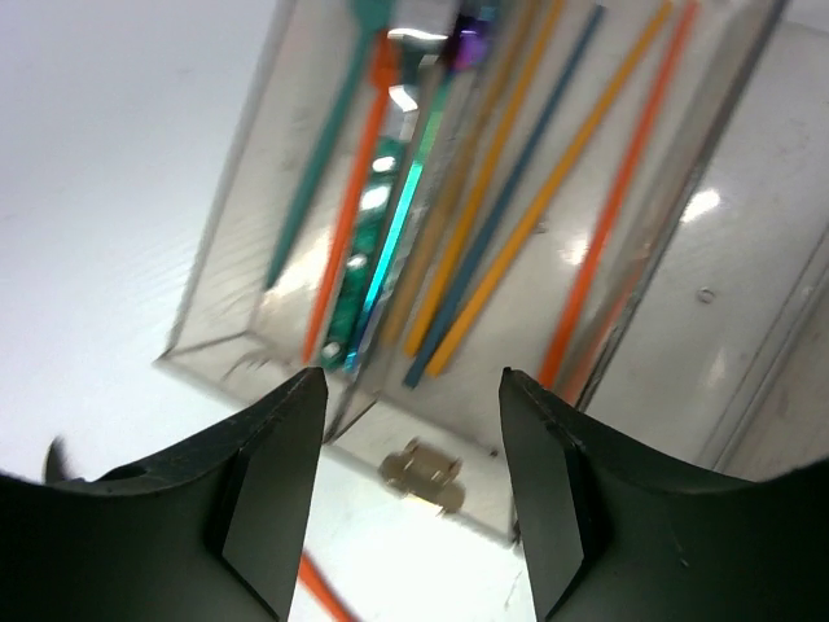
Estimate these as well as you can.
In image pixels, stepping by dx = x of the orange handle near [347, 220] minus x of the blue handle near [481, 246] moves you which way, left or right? Left.
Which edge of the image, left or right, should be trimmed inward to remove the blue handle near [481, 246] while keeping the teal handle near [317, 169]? Right.
